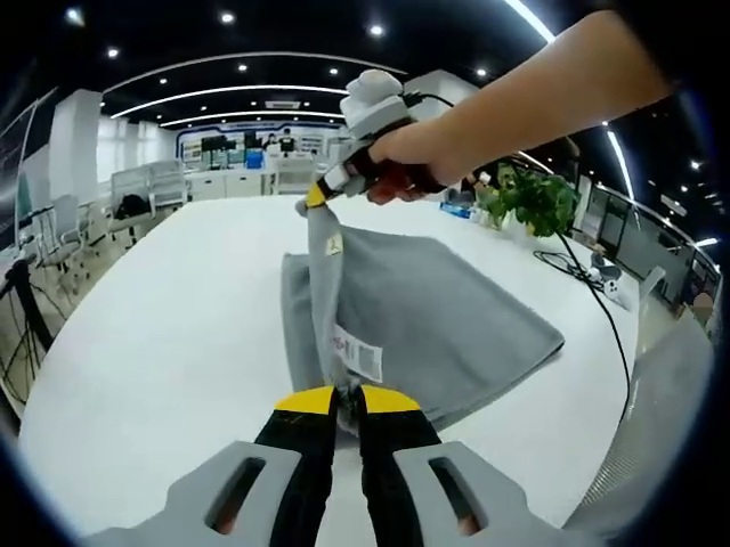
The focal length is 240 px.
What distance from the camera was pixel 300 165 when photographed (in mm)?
2480

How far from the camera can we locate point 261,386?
0.585 feet

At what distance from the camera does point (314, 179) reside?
8.343 ft

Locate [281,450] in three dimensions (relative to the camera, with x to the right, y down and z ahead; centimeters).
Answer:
(-2.3, 5.3, 5.8)

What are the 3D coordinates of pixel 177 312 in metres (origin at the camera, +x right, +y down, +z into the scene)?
(-0.221, 0.043, 0.237)

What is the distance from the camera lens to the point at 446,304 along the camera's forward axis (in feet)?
1.064

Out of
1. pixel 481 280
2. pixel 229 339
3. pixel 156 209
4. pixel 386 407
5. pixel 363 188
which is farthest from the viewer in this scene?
pixel 156 209

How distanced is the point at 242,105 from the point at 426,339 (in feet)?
22.519

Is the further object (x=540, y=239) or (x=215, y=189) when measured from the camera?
(x=215, y=189)

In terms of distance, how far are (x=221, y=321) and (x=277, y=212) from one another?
520mm

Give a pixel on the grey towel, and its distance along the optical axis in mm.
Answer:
(432, 318), 293 mm

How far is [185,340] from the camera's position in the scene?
20.4 cm

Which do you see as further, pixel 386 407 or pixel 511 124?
pixel 511 124

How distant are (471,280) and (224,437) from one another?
427 mm

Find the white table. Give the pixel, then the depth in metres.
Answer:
(148, 308), 0.231 metres

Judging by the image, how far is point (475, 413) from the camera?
0.170m

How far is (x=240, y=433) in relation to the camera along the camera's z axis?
0.443 ft

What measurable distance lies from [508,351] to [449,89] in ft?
12.414

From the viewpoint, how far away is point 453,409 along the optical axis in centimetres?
17.4
